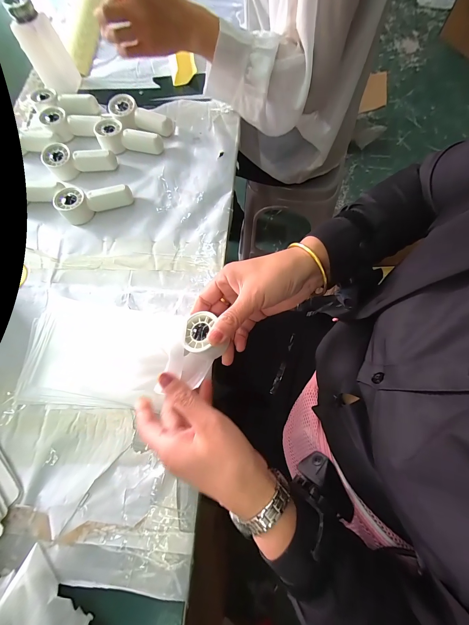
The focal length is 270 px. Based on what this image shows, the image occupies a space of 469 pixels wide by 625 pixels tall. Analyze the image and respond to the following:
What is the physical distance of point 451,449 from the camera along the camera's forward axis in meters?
0.152

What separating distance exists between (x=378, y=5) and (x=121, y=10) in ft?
1.218

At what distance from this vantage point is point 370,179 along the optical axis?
1279 millimetres

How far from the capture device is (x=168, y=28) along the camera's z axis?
356 millimetres

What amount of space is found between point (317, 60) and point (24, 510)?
73.7 cm

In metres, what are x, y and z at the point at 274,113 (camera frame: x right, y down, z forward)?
(0.067, -0.329, 0.439)

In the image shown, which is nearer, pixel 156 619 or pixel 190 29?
pixel 156 619

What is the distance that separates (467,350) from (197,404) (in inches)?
7.95

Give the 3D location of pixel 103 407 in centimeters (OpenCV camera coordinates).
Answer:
(-16.5, 11.9, 33.4)

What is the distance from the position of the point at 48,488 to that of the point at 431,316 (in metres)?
0.430

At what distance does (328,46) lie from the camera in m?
0.417

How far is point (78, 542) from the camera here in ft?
0.949

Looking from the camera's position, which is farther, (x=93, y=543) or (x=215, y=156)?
(x=215, y=156)

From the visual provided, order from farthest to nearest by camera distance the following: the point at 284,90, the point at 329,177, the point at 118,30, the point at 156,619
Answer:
1. the point at 329,177
2. the point at 284,90
3. the point at 118,30
4. the point at 156,619

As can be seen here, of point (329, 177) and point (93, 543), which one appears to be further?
point (329, 177)

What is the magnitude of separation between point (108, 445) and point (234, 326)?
0.216 metres

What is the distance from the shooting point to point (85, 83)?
21.20 inches

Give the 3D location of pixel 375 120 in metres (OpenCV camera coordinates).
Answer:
(0.700, -0.954, 1.321)

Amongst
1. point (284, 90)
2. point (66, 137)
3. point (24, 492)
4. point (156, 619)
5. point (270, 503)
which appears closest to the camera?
point (270, 503)

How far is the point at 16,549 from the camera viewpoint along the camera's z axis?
299 mm

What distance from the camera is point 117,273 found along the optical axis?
39.4cm

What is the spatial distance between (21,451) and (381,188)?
0.543 m

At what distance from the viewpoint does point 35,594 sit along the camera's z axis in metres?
0.260
